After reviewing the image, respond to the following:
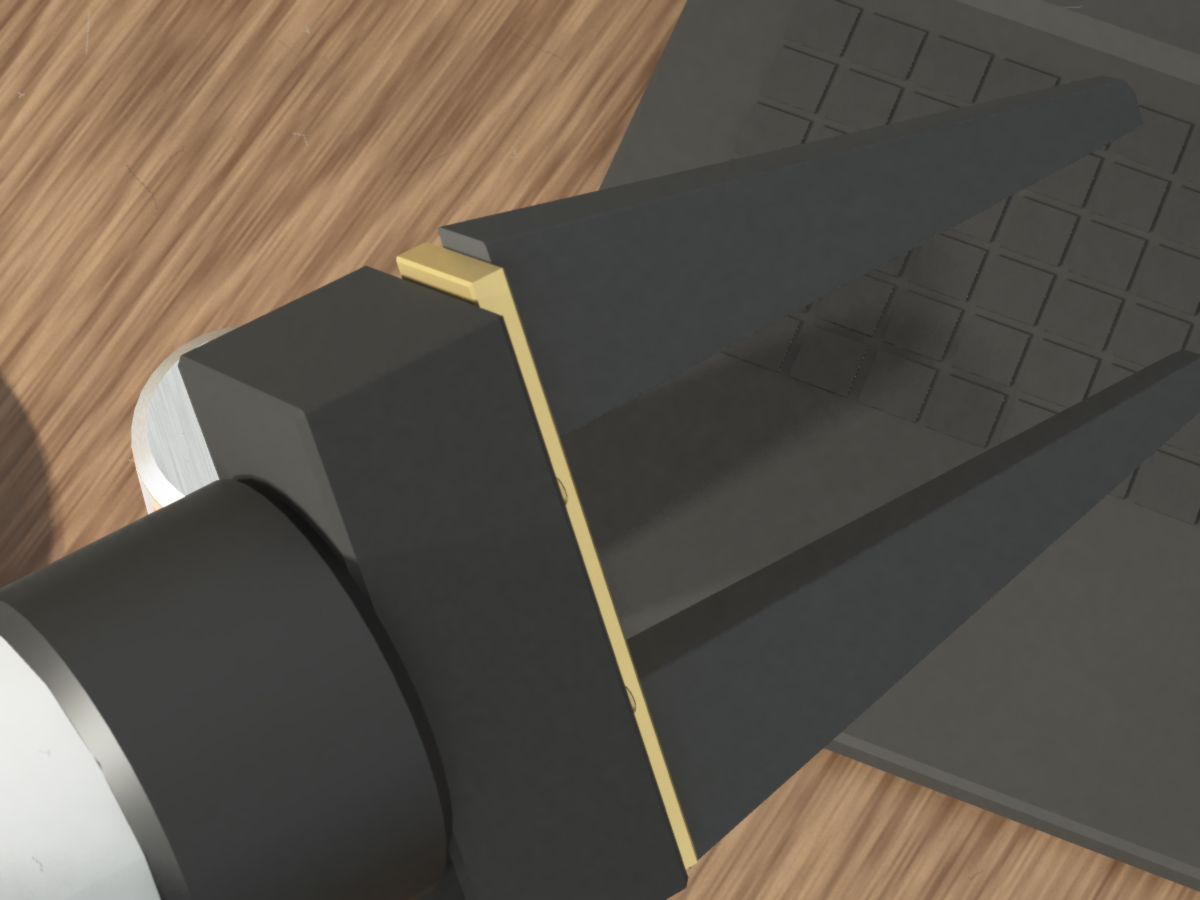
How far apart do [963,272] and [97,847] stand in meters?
0.543

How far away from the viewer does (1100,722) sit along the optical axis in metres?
0.951

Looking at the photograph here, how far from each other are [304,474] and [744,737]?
0.092 meters

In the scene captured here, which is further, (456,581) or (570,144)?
(570,144)

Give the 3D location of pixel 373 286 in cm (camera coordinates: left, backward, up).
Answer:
(3.2, -54.0, 2.3)

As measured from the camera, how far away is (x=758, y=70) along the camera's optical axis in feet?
3.379

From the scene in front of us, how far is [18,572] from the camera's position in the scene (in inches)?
38.61

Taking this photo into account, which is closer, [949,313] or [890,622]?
[890,622]

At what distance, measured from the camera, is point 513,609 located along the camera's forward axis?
1.727ft

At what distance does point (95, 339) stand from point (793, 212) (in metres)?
0.483

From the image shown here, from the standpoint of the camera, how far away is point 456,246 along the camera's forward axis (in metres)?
0.537

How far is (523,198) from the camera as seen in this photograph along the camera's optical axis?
102.7 centimetres

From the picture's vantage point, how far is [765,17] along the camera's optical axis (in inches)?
40.83

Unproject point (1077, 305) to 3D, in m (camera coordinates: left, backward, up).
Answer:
(-0.125, -0.999, 0.038)

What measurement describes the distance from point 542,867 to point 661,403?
0.457m

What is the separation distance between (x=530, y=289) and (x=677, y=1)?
0.531 m

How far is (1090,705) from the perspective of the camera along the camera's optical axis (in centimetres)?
95.3

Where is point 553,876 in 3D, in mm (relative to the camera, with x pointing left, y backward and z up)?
(7, -539, -60)

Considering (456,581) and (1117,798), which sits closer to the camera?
(456,581)

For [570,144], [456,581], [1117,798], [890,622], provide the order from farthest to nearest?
[570,144], [1117,798], [890,622], [456,581]

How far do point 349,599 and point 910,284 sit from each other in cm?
51.2

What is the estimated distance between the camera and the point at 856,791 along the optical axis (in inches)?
37.64

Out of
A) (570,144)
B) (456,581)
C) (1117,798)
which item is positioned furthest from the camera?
(570,144)
